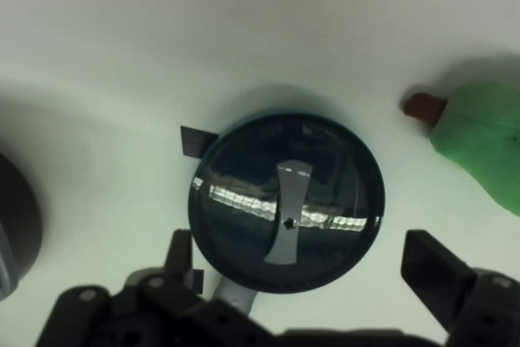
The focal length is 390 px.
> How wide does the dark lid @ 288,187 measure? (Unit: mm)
about 109 millimeters
